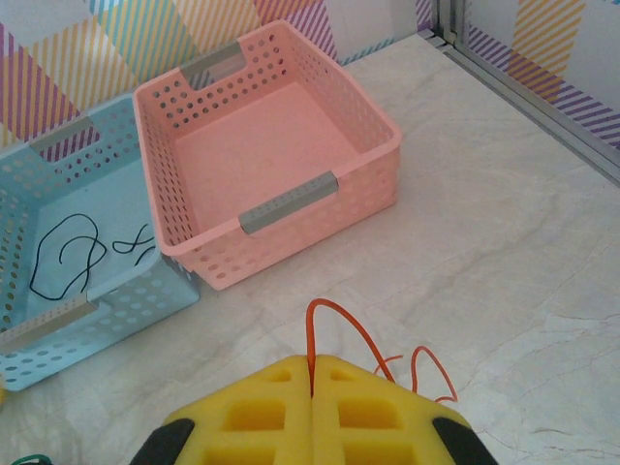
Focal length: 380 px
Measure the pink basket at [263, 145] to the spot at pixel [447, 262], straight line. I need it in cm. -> Around 26.0 cm.
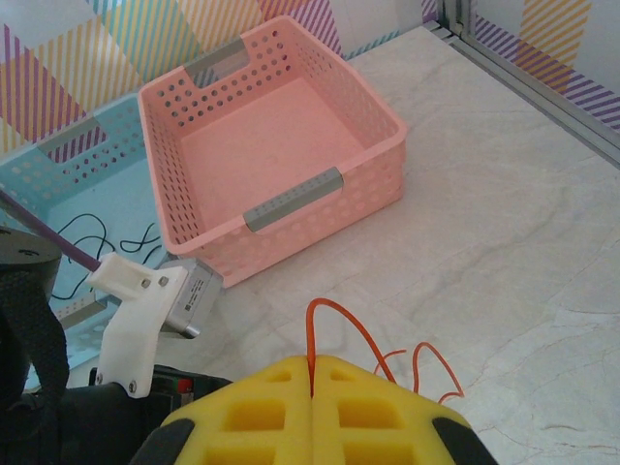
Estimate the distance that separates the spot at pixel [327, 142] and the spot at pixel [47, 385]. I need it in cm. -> Around 35.1 cm.
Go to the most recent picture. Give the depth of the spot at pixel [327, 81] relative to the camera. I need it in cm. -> Around 43.0 cm.
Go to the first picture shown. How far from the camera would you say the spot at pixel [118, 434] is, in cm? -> Around 30.3 cm.
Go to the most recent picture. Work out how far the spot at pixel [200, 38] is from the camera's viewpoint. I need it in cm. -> Around 47.6 cm.
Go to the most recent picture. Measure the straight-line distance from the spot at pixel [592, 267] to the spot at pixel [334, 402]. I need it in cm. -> Around 28.6 cm.
